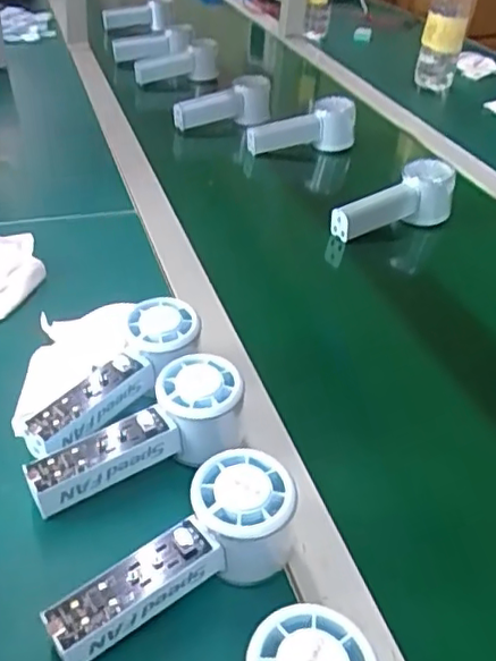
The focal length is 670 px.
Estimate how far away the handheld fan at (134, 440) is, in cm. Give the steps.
Opposite edges: (29, 492), (244, 385)
Real size ≈ 16.3 cm
Size in pixels = √((244 - 29)² + (492 - 385)²) = 240 px
Distance = focal length × real size / size in pixels = 670 × 16.3 / 240 = 45.5 cm
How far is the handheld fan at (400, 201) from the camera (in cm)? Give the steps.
Opposite edges: (331, 212), (454, 189)
Real size ≈ 14.0 cm
Size in pixels = √((454 - 331)² + (212 - 189)²) = 125 px
Distance = focal length × real size / size in pixels = 670 × 14.0 / 125 = 75.0 cm
